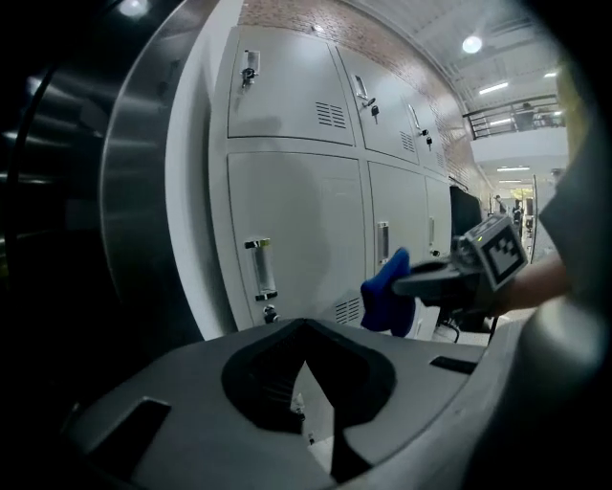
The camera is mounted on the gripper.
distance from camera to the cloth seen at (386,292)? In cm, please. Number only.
18.5
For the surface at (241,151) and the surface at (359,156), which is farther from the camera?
surface at (359,156)
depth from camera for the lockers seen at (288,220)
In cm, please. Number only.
24.7
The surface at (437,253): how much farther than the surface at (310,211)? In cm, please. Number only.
17.7
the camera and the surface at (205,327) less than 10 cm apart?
no
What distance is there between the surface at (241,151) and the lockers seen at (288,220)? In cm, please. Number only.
14.3
